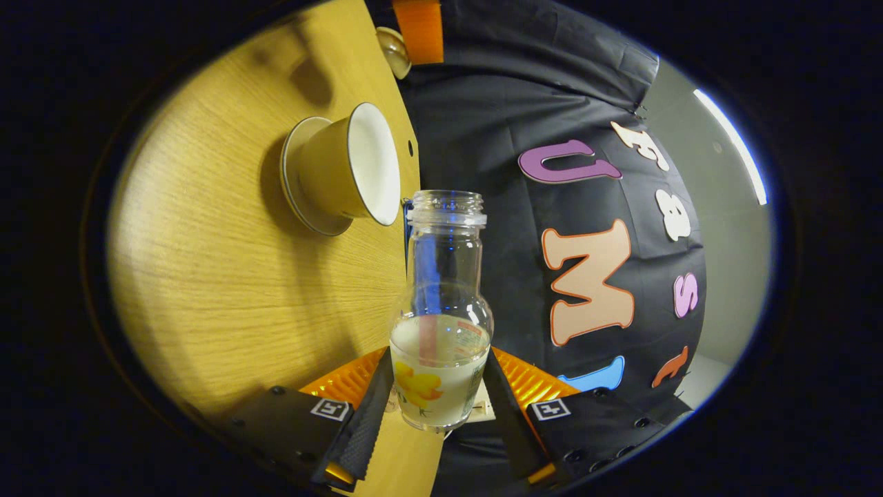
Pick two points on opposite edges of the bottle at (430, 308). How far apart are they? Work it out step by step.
Real size ≈ 4.6 cm
Edges: (396, 304), (492, 317)
Size in pixels = √((492 − 396)² + (317 − 304)²) = 97 px
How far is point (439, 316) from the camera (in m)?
0.090
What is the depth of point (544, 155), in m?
0.567
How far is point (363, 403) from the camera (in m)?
0.065
